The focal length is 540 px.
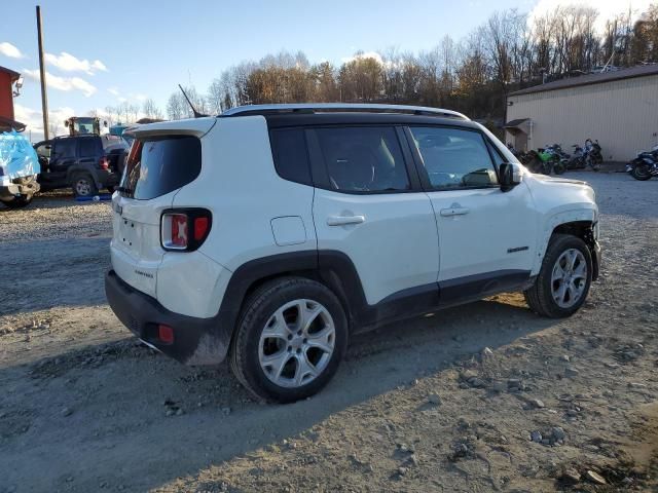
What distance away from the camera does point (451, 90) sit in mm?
61250

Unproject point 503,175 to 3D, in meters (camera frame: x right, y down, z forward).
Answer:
(1.45, -0.59, 4.46)

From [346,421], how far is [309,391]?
0.37 meters

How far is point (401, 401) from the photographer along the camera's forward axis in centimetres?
354

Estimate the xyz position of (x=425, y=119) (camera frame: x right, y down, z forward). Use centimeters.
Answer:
(76, -101, 425)

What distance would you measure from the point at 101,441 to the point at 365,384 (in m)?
1.73

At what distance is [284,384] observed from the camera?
3475 millimetres

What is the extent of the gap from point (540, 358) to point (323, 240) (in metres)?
2.00

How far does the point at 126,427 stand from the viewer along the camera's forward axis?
3303mm

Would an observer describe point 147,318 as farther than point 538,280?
No

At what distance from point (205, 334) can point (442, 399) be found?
5.26 feet

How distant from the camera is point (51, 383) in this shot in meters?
3.91

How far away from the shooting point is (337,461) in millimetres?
2895

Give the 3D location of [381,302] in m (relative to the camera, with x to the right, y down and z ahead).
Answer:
(0.38, 0.40, 3.81)

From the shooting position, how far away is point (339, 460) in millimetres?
2902

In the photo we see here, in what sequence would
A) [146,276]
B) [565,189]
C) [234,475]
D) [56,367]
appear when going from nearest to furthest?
[234,475] < [146,276] < [56,367] < [565,189]

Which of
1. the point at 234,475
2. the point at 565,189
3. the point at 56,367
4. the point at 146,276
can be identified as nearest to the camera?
the point at 234,475

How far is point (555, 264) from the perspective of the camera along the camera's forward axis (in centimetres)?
489

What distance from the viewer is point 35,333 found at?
4938 mm

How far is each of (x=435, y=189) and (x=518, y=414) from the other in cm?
172

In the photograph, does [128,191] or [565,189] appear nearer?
[128,191]

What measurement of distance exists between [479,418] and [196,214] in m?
2.10

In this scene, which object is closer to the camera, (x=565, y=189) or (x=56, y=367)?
(x=56, y=367)
